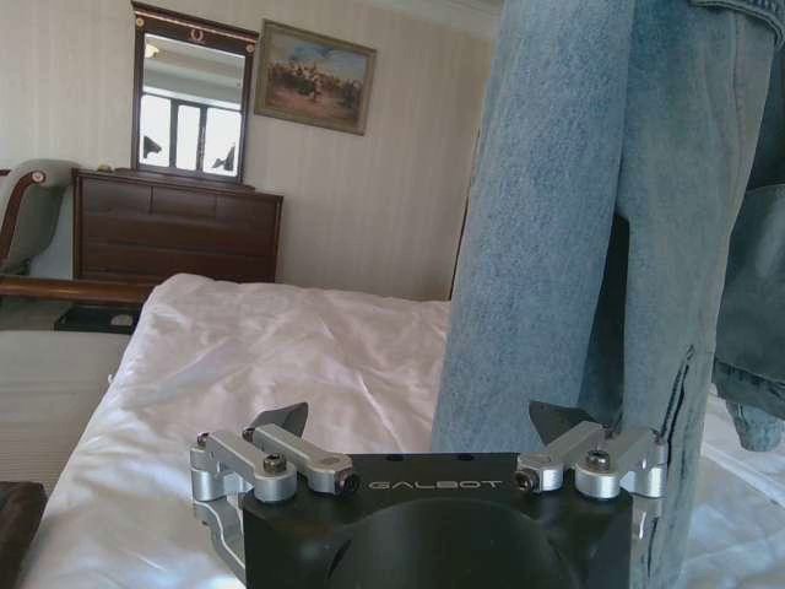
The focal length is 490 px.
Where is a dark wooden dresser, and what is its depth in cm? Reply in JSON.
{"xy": [172, 233], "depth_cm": 293.0}
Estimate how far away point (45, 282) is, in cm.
151.3
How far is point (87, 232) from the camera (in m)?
2.782
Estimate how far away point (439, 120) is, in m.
3.745
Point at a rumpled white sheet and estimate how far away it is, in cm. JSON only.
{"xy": [271, 357], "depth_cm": 105.9}
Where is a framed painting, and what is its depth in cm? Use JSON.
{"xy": [318, 77], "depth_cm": 335.2}
